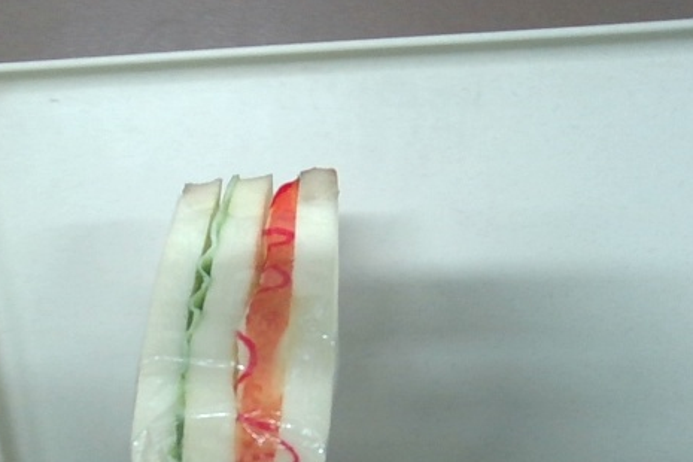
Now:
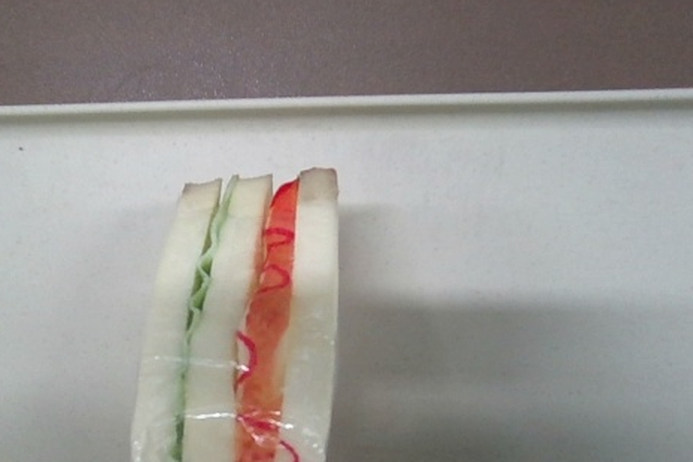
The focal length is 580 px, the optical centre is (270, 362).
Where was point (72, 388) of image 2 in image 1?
[109, 316]
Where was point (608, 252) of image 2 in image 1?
[572, 171]
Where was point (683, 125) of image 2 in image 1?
[633, 56]
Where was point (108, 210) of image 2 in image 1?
[135, 153]
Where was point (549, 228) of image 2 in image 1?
[521, 152]
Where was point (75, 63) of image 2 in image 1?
[99, 19]
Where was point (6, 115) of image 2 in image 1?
[42, 69]
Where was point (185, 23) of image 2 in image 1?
out of view
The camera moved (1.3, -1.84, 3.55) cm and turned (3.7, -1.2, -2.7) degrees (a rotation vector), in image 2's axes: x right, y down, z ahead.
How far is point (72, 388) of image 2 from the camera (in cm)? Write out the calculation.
In image 1: (109, 316)
Lens distortion: small
With the camera's turn undone = (109, 316) rotated by (-3.7, 1.2, 2.7) degrees = (124, 347)
Parallax in x = 124 - 72 = 52 px
Pixels from centre = 124 - 270 = -146 px
Depth = (focal length * move right - pixels from centre * move ahead) / parallax = (580 * 1.3 - (-146) * 3.55) / 52 = (754 - (-518.3)) / 52 = 1272.3 / 52 = 24.5 cm
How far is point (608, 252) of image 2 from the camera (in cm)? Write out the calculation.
In image 1: (572, 171)
Lens distortion: small
With the camera's turn undone = (572, 171) rotated by (-3.7, 1.2, 2.7) degrees = (590, 224)
Parallax in y = 224 - 252 = -28 px
Pixels from centre = 224 - 362 = -138 px
Depth = (focal length * move down - pixels from centre * move ahead) / parallax = (580 * (-1.84) - (-138) * 3.55) / (-28) = (-1067.2 - (-489.9)) / (-28) = -577.3 / (-28) = 20.6 cm
